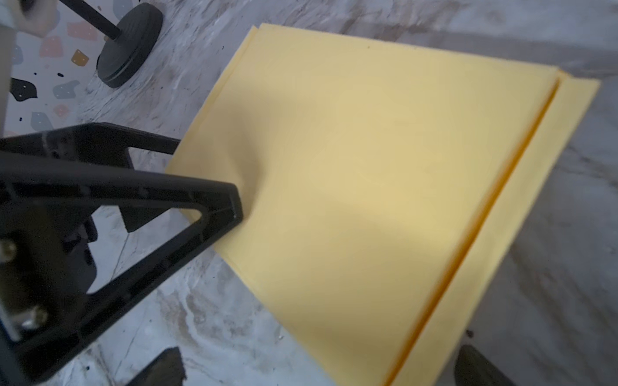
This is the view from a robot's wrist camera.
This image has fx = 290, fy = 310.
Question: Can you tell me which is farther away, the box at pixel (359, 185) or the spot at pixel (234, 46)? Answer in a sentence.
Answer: The spot at pixel (234, 46) is the more distant one.

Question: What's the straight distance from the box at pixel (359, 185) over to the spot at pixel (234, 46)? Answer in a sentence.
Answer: They're about 21.7 cm apart.

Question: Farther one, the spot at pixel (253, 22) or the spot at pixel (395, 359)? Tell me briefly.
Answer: The spot at pixel (253, 22), by depth.

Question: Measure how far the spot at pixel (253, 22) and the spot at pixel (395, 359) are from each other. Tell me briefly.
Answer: About 26.5 cm.

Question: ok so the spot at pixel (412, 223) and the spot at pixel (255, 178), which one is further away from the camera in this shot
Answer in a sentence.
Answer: I'd go with the spot at pixel (255, 178).

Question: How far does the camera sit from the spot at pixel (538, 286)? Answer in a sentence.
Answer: I'd estimate 9.7 cm.

